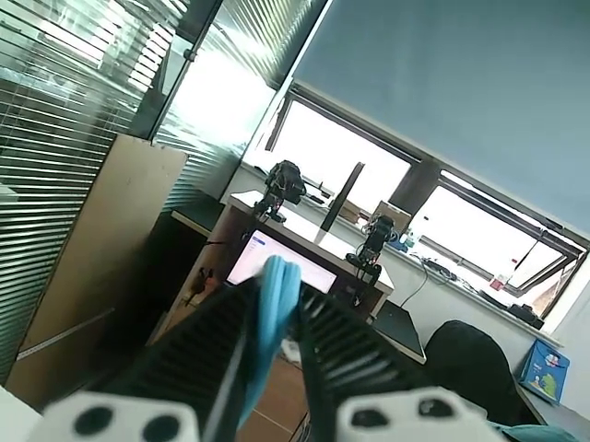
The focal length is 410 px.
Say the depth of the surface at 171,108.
It's 1.33 meters away.
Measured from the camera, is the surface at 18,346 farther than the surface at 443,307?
No
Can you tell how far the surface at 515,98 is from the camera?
About 2.19 meters from the camera.
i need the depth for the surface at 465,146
2.23 meters or so.
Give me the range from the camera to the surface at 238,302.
Depth: 0.12 meters.
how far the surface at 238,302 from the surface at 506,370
roughly 2.27 meters
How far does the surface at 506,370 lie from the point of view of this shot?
Close to 2.02 meters.
